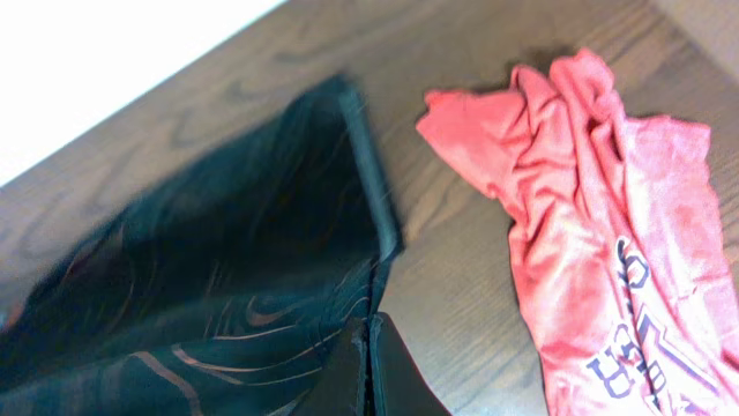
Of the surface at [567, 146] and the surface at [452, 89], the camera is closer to the surface at [567, 146].
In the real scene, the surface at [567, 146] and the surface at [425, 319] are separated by 8.6 inches, point to point.
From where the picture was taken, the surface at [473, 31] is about 17.1 inches away.
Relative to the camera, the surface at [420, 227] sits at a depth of 15.9 inches.
